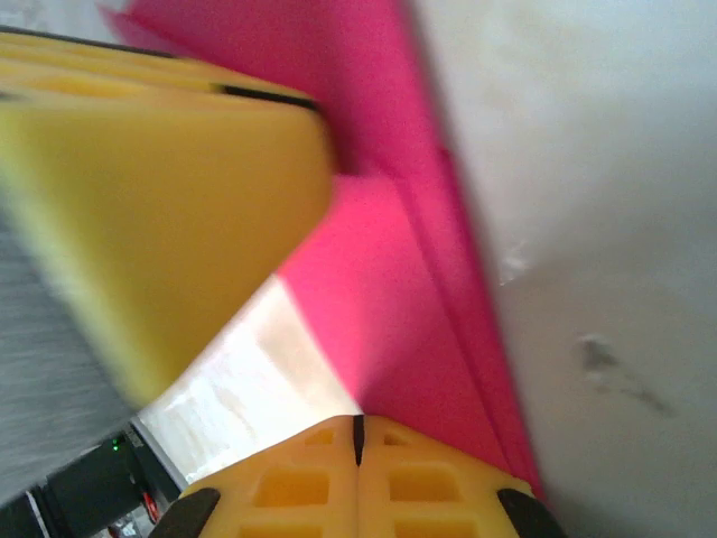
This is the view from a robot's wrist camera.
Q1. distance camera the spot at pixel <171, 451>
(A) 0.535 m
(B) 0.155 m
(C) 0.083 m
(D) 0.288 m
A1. (D) 0.288 m

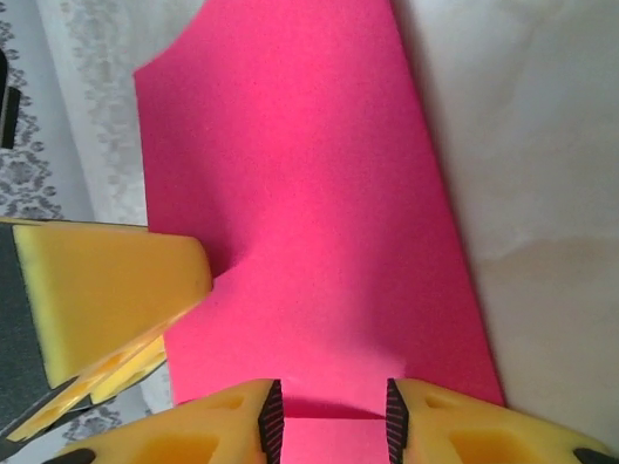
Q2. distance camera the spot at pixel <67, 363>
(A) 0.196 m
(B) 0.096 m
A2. (B) 0.096 m

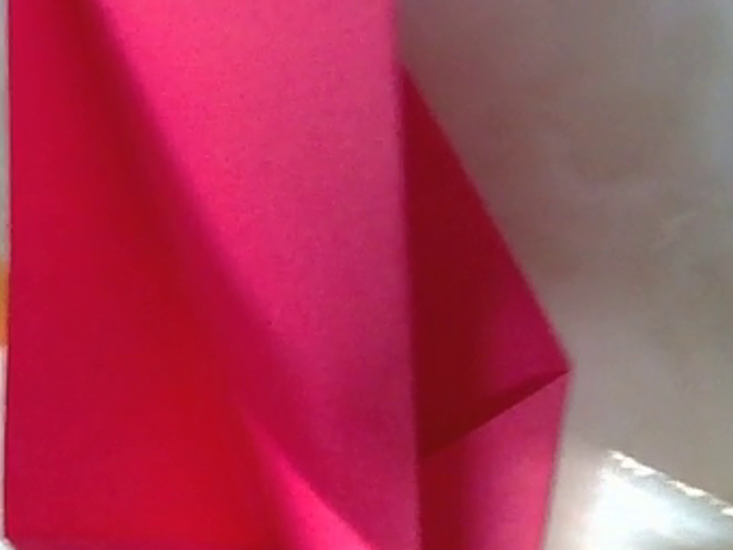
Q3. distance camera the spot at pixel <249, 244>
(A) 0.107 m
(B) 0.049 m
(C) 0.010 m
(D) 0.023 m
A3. (A) 0.107 m

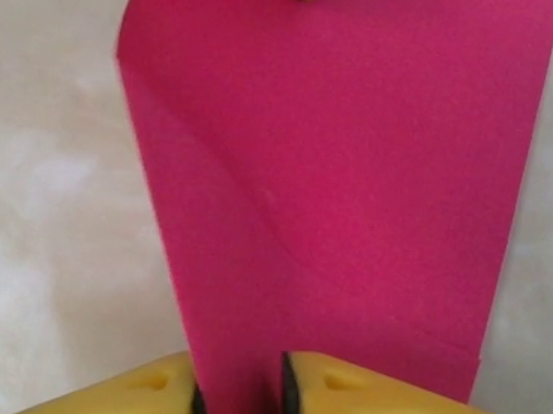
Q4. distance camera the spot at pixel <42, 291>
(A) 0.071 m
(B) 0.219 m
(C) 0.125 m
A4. (C) 0.125 m

